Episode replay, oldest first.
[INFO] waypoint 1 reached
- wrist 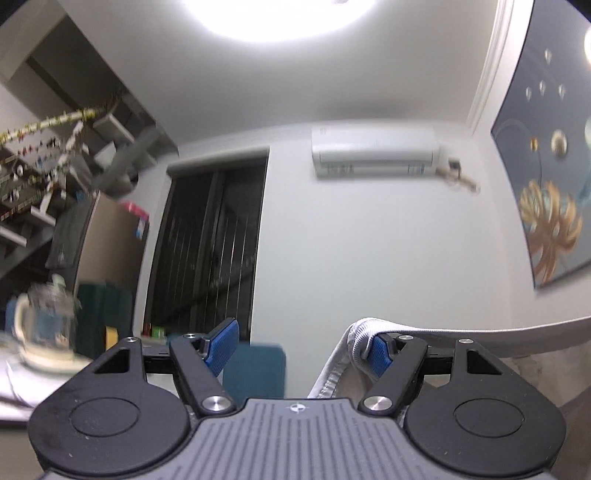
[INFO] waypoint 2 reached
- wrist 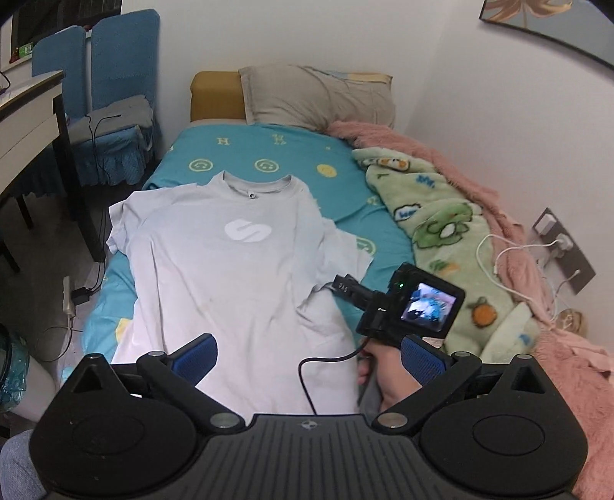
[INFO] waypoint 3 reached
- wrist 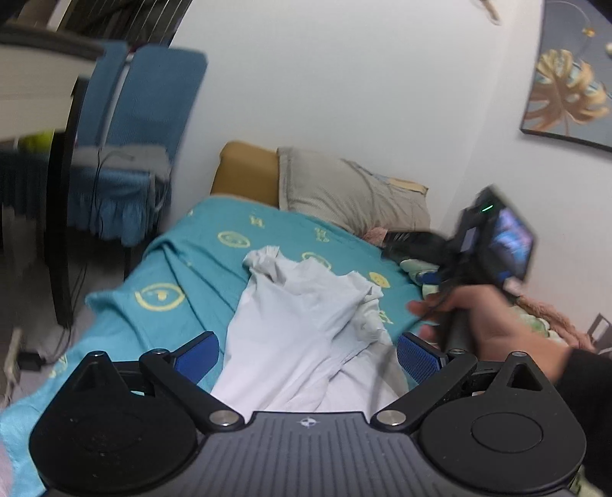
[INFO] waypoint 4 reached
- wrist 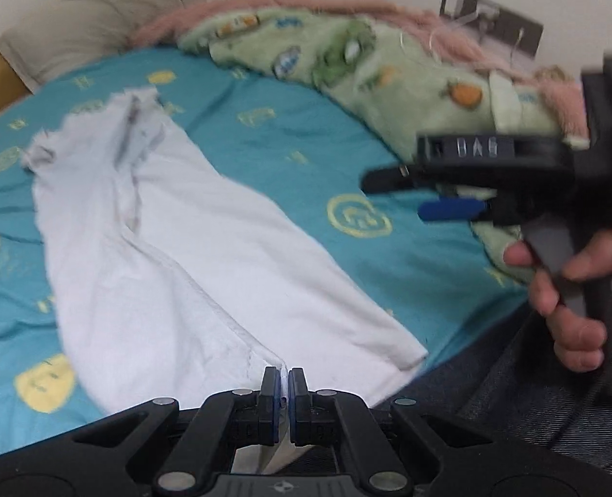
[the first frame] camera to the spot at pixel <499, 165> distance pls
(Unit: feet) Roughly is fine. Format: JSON {"value_ft": 4}
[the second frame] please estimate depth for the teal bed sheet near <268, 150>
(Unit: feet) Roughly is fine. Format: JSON {"value_ft": 3}
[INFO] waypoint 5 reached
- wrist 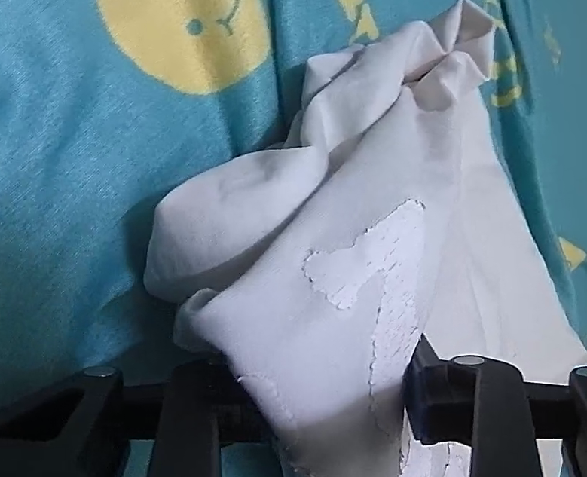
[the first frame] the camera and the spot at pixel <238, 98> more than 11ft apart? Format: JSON {"value": false}
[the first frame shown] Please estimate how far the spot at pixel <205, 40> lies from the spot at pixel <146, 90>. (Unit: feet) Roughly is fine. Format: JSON {"value_ft": 2}
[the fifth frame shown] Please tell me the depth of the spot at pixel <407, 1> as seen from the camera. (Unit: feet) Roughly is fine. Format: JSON {"value_ft": 1}
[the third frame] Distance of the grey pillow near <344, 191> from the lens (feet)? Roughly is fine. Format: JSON {"value_ft": 3}
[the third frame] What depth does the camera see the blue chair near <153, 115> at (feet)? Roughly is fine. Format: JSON {"value_ft": 3}
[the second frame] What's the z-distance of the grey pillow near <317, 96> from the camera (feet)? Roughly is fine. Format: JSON {"value_ft": 3}
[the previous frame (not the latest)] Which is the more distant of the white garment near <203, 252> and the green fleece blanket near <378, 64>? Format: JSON {"value": "green fleece blanket"}
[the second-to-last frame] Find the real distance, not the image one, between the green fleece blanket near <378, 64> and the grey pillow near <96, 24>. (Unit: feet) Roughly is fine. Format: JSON {"value_ft": 3}
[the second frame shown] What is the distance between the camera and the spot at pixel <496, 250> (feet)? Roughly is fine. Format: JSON {"value_ft": 2}
